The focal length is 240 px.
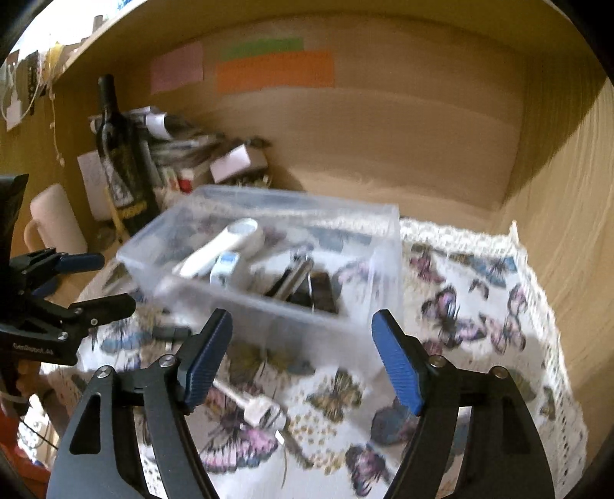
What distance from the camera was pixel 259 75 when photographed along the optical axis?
30.3 centimetres

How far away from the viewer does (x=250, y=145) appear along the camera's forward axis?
342mm

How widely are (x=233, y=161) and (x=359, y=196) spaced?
218 mm

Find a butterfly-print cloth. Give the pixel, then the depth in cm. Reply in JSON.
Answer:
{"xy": [467, 314], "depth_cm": 20.9}

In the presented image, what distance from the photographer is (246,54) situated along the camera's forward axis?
0.918ft

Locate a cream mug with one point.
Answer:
(55,218)

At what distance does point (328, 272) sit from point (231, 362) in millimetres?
145

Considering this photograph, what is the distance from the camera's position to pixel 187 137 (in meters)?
0.342

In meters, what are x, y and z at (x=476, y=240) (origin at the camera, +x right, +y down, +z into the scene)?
(0.262, -0.021, 0.284)

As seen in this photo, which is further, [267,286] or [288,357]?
[267,286]

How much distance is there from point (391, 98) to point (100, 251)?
55.9 cm

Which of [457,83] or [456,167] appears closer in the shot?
[457,83]

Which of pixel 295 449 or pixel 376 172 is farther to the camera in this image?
pixel 376 172

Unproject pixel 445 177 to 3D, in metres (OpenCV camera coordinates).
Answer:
(0.238, -0.127, 0.323)

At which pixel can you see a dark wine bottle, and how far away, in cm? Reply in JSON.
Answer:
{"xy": [122, 169], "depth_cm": 26.4}

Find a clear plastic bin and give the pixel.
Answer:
(368,307)

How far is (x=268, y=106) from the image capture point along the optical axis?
337mm

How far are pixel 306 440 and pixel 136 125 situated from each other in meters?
0.451

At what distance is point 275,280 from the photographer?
0.263 m

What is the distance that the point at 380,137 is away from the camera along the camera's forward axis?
322 millimetres

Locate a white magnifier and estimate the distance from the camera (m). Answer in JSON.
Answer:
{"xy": [226, 241], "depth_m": 0.261}

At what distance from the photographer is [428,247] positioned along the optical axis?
301 millimetres
